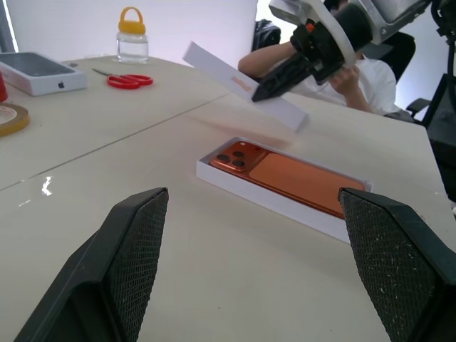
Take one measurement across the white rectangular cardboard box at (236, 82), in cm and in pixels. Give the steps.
Real size ≈ 18.7 cm
Opposite edges: (186, 51), (303, 125)
Size in the image = √((303 - 186)² + (125 - 51)²) = 138 px
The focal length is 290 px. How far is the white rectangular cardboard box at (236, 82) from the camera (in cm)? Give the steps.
Depth = focal length · real size / size in the image = 290 · 18.7 / 138 = 39.3 cm
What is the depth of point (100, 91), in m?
0.52
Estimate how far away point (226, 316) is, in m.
0.18
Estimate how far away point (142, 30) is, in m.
0.71
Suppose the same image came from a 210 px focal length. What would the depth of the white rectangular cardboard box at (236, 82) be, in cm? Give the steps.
Depth = focal length · real size / size in the image = 210 · 18.7 / 138 = 28.5 cm
